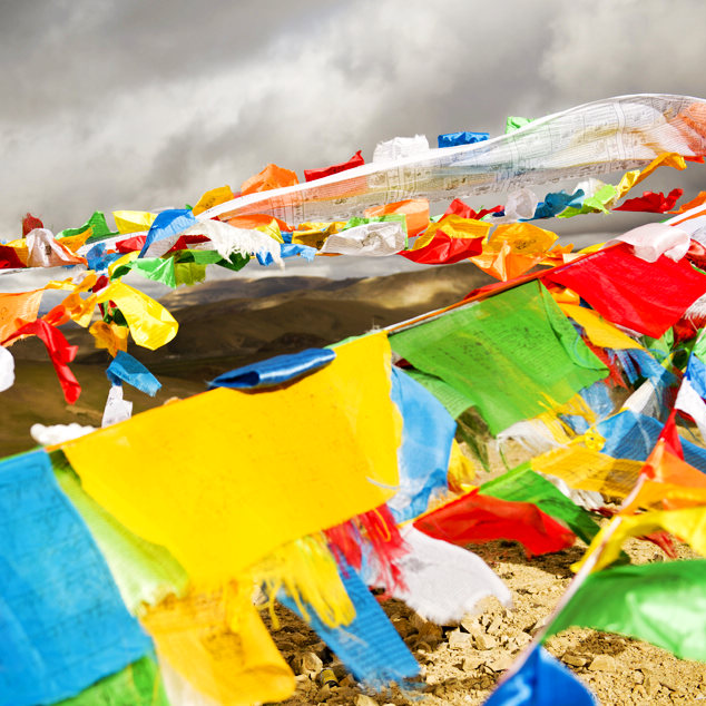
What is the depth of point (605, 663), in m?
2.284
